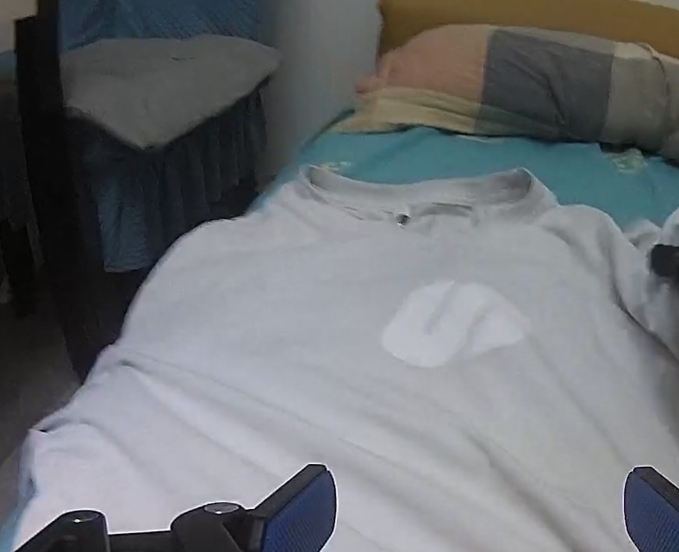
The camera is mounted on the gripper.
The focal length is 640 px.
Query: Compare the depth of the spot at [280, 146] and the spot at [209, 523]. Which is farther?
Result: the spot at [280, 146]
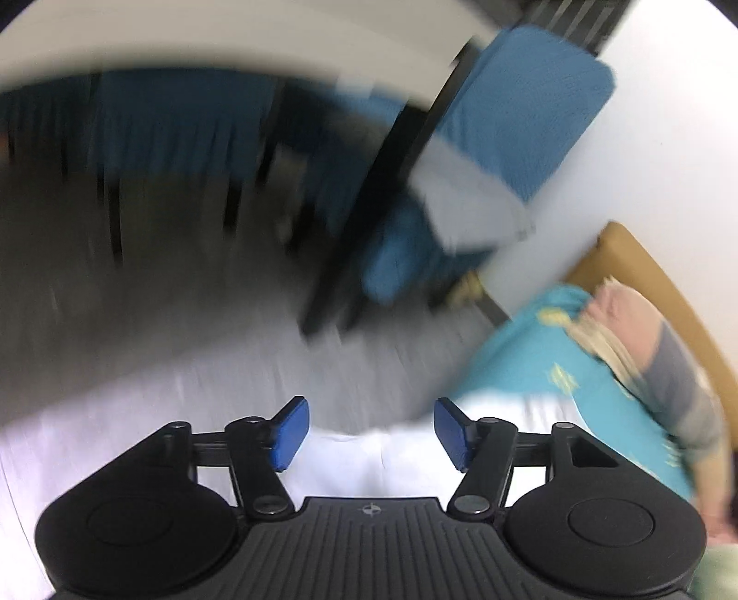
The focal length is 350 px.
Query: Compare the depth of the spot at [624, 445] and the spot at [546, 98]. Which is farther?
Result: the spot at [546, 98]
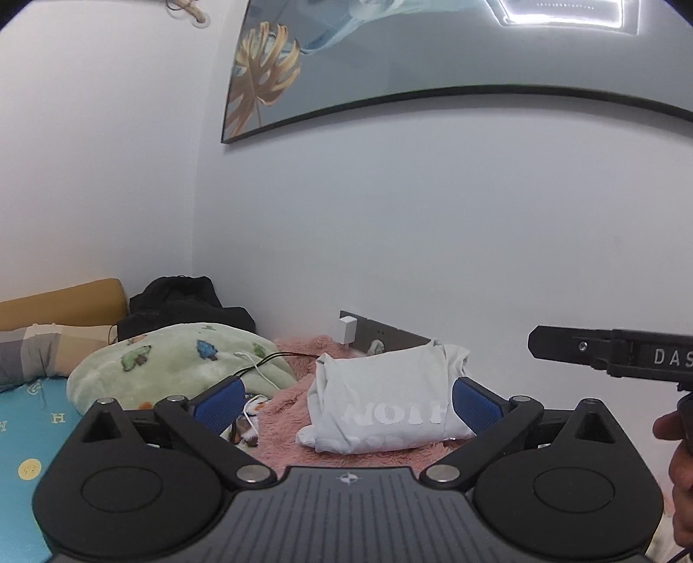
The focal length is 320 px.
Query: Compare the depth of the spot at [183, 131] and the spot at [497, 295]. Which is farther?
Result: the spot at [183, 131]
